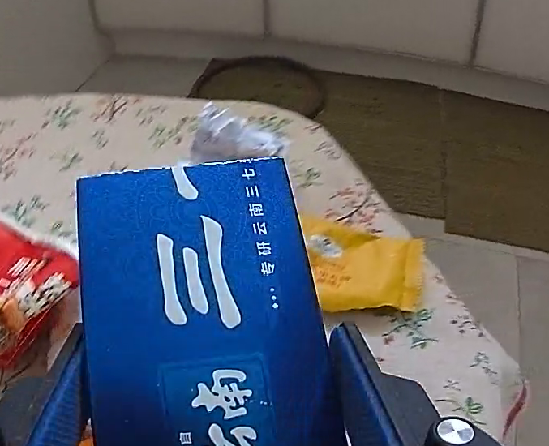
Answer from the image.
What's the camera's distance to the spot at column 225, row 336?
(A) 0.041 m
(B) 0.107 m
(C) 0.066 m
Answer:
B
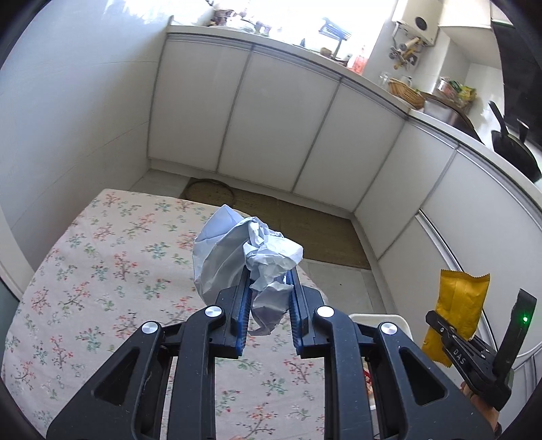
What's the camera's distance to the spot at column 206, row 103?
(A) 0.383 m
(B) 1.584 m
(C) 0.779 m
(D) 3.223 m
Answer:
C
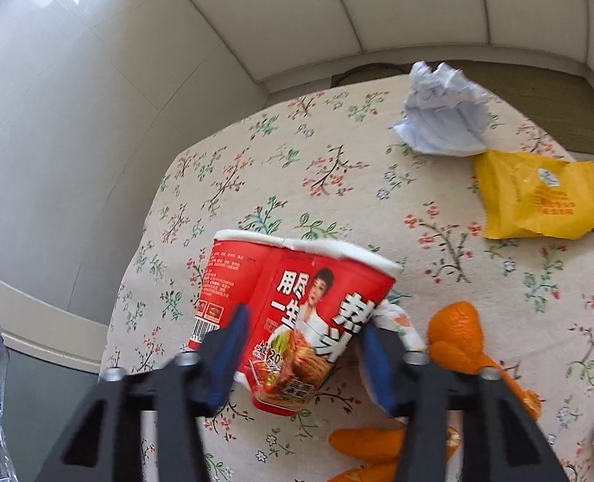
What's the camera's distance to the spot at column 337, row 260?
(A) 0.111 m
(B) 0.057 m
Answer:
A
